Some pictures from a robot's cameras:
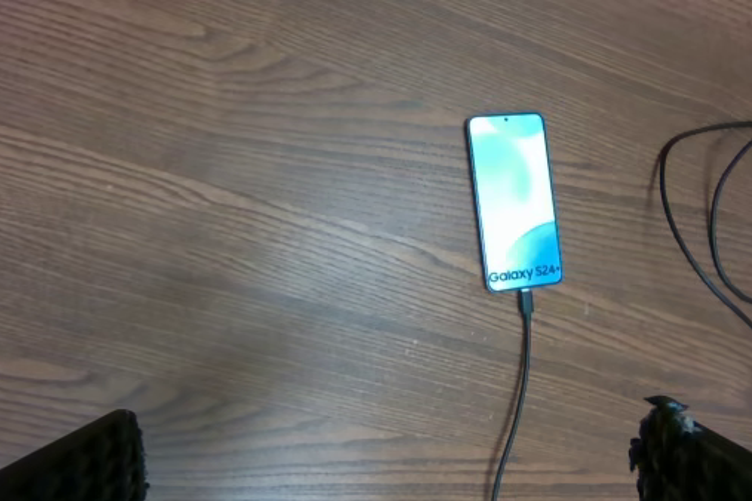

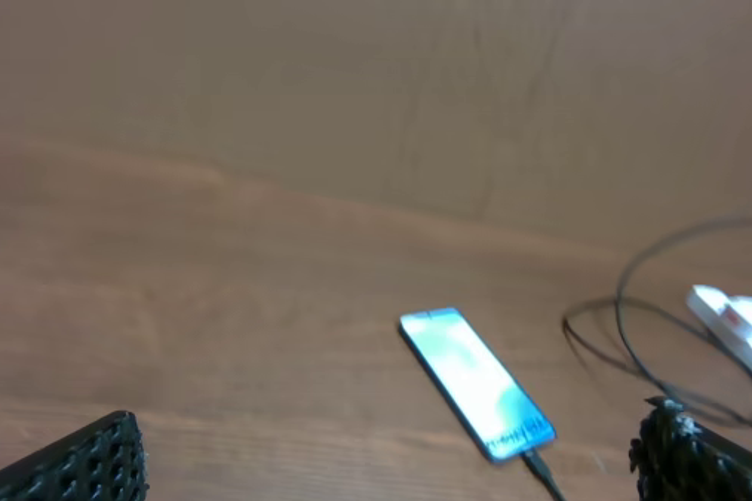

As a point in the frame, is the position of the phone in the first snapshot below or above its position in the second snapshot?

Above

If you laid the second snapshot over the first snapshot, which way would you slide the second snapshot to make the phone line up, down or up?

Up

